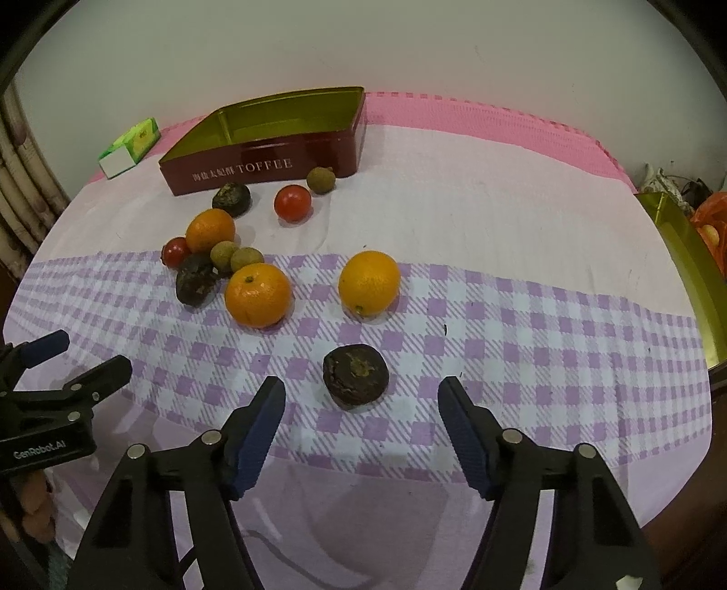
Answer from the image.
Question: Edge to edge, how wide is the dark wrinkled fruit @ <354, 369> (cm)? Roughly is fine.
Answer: ~3 centimeters

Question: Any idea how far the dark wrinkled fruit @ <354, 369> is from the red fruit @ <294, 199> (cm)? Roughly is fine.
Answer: ~14 centimeters

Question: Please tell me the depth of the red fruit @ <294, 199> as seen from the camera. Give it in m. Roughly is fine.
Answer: ~0.21 meters

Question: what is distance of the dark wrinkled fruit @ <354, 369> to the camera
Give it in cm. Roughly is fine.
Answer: ~14 centimeters

